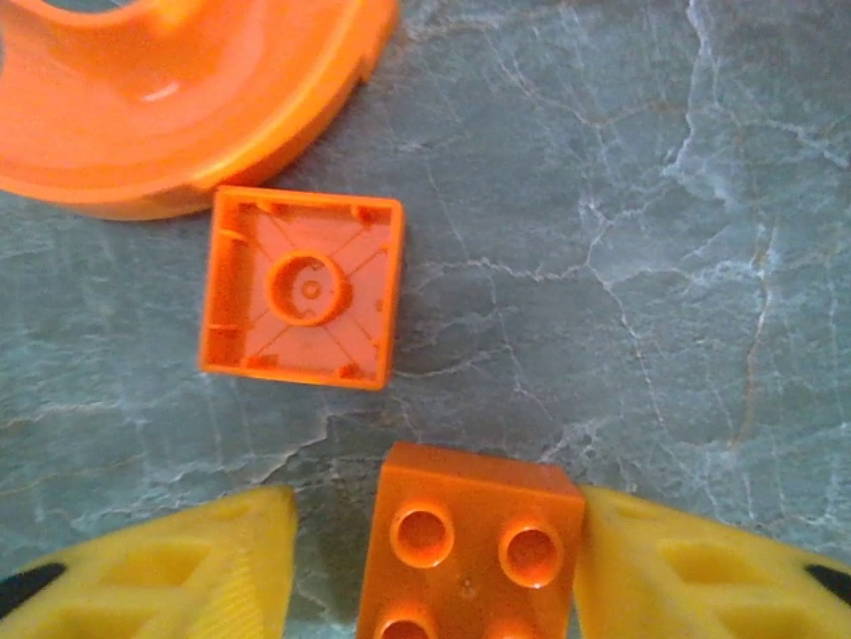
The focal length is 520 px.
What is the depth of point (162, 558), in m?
0.07
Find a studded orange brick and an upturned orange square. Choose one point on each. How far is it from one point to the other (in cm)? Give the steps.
Studded orange brick: at (464, 539), depth ≈ 7.8 cm
Upturned orange square: at (303, 285), depth ≈ 9.3 cm
Offset in the image plane ≈ 4.8 cm
Depth offset = 9.3 − 7.8 = 1.5 cm
Total distance = √(offset in the image plane² + depth offset²) = √(4.8² + 1.5²) = 5.0 cm
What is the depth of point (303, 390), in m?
0.10
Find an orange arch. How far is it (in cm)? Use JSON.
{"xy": [173, 107], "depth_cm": 9.0}
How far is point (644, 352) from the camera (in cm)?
9.7
